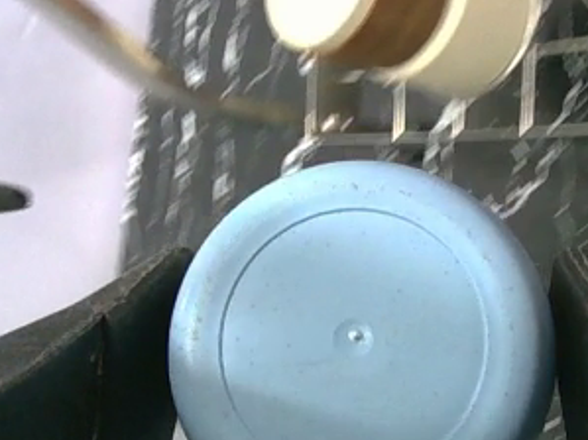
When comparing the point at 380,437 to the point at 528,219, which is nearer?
the point at 380,437

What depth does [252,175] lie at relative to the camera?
21.88 inches

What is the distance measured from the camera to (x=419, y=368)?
0.367ft

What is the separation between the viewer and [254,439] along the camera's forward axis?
114mm

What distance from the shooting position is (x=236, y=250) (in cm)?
12.1

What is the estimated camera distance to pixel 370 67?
29.1 centimetres

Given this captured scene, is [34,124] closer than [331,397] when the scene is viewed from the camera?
No

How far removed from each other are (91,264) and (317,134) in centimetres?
45.3

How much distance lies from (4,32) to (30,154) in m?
0.106

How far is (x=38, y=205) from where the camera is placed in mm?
731

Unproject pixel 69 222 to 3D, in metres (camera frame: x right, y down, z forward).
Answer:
(-0.194, 0.001, 0.722)

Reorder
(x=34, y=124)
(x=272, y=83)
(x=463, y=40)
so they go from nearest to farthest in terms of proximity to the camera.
1. (x=463, y=40)
2. (x=272, y=83)
3. (x=34, y=124)

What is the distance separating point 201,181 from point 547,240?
1.084 feet

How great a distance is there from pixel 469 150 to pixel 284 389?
293 millimetres

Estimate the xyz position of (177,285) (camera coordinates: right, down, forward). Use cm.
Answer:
(-1.9, 1.1, 13.7)

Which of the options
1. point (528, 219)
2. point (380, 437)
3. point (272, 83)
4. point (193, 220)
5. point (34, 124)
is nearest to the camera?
point (380, 437)

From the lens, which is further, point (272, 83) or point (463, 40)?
point (272, 83)

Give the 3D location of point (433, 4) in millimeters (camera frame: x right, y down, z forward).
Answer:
(49, -77, 268)

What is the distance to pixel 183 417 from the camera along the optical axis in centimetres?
12.0

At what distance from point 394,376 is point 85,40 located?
0.800ft

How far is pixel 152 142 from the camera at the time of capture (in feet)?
2.265

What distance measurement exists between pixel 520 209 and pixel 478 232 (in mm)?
254

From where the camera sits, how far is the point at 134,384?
120 mm
